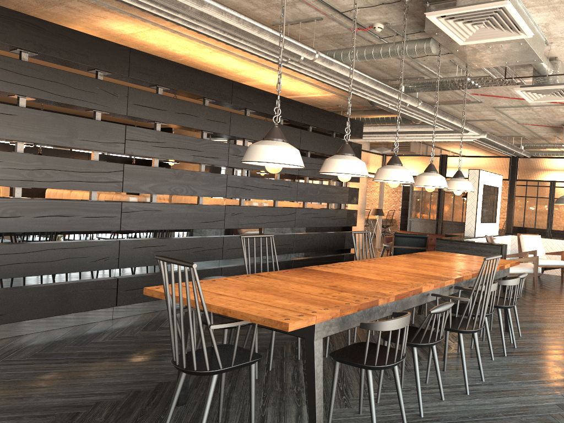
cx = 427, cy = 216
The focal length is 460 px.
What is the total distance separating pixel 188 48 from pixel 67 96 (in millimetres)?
1818

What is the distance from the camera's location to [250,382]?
2560mm

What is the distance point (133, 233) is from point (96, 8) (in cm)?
227

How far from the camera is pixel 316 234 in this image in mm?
7199

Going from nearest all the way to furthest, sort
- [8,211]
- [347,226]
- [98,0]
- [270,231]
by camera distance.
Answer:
[8,211] < [98,0] < [270,231] < [347,226]

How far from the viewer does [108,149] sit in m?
4.46

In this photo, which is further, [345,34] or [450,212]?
[450,212]

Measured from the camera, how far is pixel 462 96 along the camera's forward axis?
7124mm

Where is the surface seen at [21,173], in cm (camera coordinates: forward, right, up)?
(388, -344, 36)

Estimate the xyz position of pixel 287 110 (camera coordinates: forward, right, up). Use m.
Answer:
(6.47, -1.97, 1.49)

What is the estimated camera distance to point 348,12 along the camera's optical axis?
167 inches

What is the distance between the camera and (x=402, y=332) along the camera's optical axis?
3.26 metres

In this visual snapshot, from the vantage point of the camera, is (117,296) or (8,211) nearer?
(8,211)

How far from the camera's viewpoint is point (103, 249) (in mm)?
4489

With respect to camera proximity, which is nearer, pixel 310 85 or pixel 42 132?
pixel 42 132

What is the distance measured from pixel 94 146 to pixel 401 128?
4944 mm

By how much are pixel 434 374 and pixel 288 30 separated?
11.7ft

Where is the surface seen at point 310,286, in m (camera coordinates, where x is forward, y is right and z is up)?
(3.04, -0.77, -0.47)

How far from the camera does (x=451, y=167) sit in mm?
12282

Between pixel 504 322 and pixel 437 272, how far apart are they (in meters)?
1.99

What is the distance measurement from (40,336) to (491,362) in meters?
3.98

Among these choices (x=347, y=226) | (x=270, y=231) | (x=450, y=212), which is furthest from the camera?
(x=450, y=212)

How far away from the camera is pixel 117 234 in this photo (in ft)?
15.3
